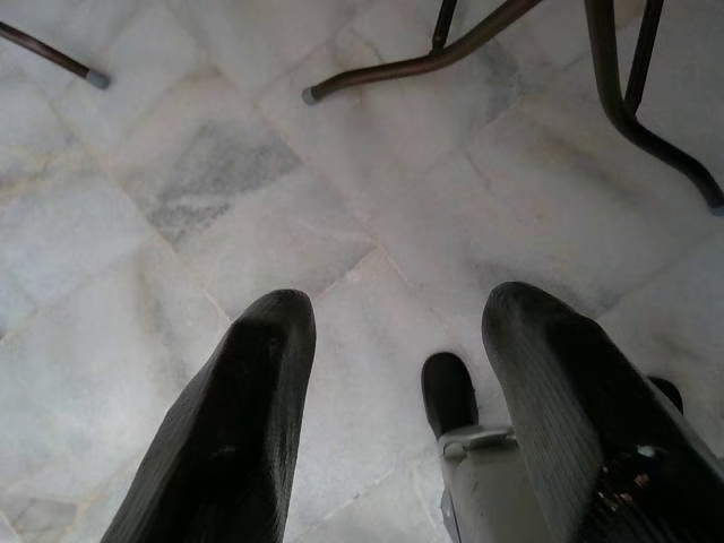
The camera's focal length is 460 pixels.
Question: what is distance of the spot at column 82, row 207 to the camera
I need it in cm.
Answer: 75.7cm.

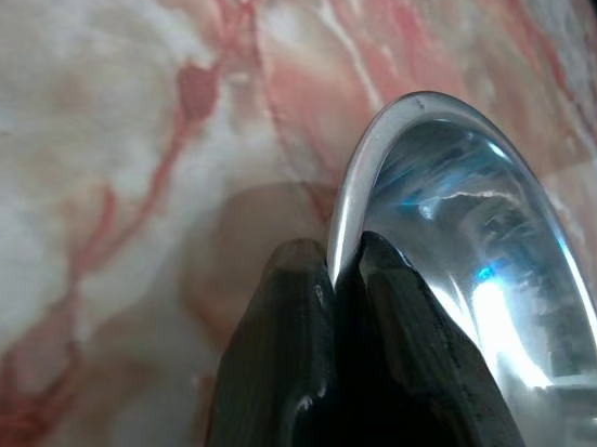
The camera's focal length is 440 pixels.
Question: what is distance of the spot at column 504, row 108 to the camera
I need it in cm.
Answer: 29.3cm.

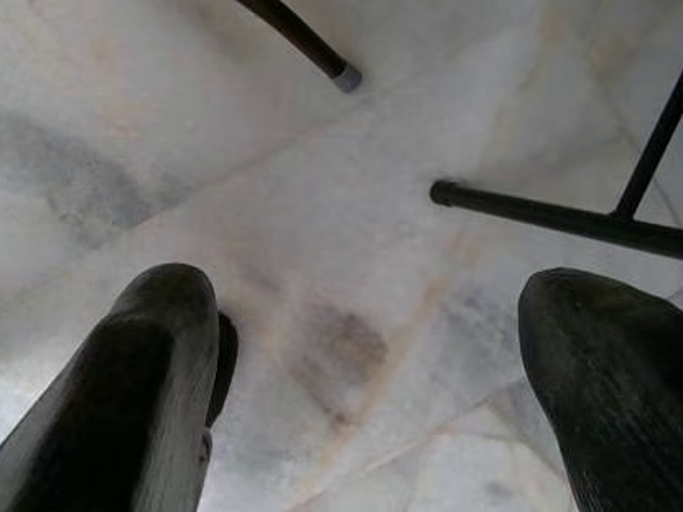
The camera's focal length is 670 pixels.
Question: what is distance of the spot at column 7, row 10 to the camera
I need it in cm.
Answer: 61.8cm.

